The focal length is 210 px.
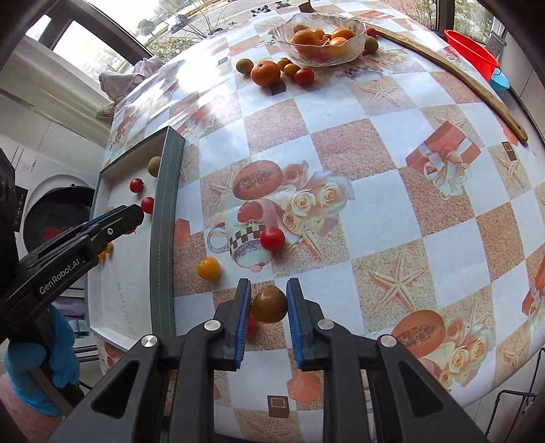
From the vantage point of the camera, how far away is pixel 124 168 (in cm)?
29.7

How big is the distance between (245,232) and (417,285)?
0.521 ft

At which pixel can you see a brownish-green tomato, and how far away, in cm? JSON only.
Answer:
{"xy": [269, 304], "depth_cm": 10.6}

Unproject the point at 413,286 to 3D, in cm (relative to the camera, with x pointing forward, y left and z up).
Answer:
(13.2, -11.5, -4.2)

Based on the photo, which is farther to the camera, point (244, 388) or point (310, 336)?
point (244, 388)

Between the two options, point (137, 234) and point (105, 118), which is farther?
point (105, 118)

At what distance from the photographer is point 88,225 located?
132mm

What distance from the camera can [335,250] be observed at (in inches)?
6.38

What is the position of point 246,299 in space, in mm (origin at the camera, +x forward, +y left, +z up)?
(95, 10, -31)

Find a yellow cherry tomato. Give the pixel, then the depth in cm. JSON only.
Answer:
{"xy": [208, 268], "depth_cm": 18.3}

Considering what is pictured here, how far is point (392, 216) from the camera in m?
0.149

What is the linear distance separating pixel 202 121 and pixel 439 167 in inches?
11.54

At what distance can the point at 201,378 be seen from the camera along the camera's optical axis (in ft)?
0.156

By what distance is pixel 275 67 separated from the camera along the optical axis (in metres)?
0.200

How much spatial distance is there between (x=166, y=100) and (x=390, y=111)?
15.20 inches

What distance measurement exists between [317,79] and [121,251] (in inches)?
14.16

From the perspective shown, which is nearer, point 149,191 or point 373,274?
point 373,274

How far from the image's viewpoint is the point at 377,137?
0.541ft

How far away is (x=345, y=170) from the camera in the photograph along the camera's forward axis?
0.171 m
